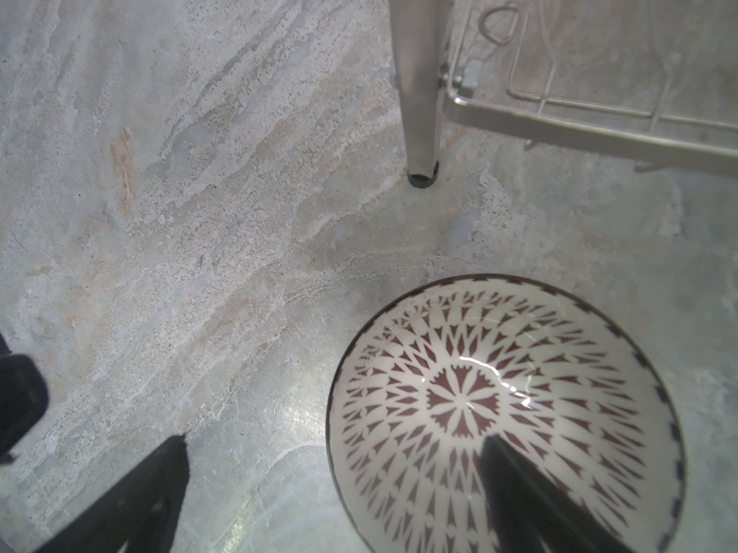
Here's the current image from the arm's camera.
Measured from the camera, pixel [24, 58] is 215 mm away.
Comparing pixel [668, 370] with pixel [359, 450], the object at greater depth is pixel [668, 370].
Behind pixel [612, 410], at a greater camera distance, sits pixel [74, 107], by 85 mm.
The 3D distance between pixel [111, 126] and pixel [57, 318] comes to 142 mm.
